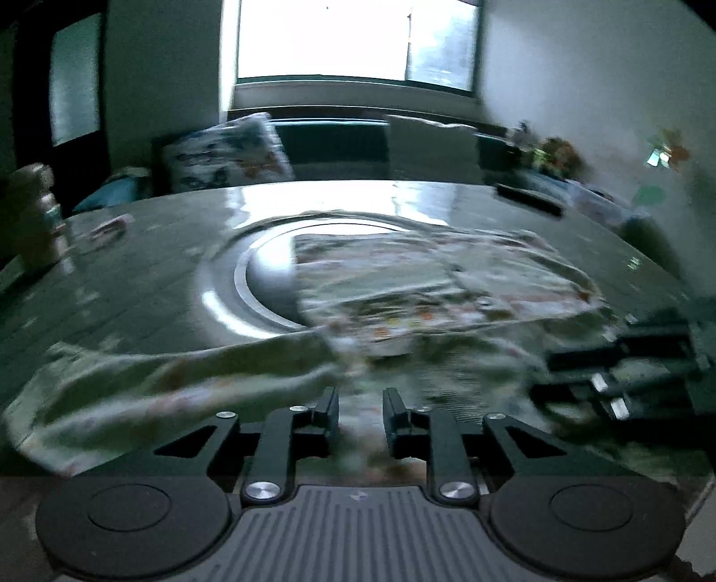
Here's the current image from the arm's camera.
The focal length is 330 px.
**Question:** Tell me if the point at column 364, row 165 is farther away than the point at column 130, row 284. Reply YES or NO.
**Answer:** YES.

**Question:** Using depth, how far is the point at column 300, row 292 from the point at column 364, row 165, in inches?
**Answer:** Roughly 70.1 in.

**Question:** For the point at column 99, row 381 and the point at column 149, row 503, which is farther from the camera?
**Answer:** The point at column 99, row 381.

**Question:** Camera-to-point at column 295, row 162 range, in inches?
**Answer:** Roughly 68.6 in.

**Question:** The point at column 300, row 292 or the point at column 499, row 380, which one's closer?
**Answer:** The point at column 499, row 380.

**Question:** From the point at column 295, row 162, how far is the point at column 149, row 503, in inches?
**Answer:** Roughly 76.6 in.

